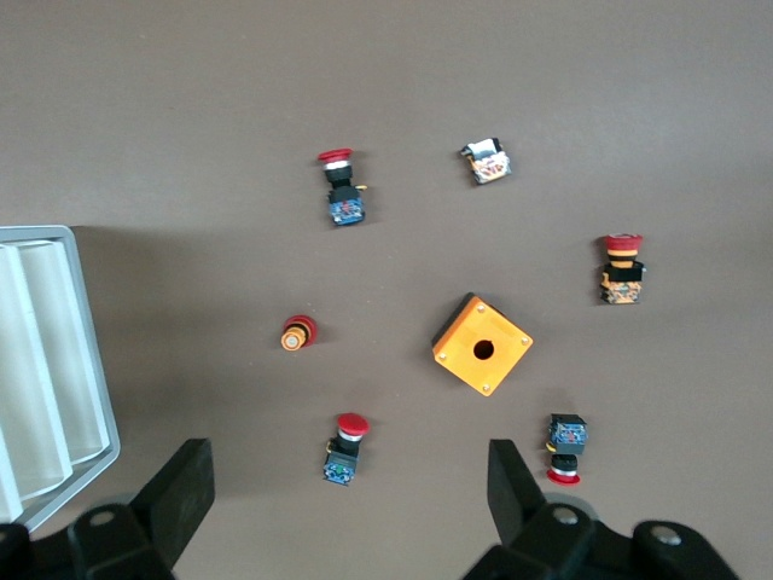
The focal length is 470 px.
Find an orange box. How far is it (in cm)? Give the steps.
Location: (478, 344)
Endpoints: (456, 375), (502, 316)
Apparent span = sqrt((502 - 456)**2 + (375 - 316)**2) = 75 px
Physical span ~ 7.7 cm
Distance from the camera = focal length * physical span / apparent span = 470 * 7.7 / 75 = 48.3 cm
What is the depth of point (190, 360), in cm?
55.6
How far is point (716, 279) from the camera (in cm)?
53.0
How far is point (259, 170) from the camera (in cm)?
51.7
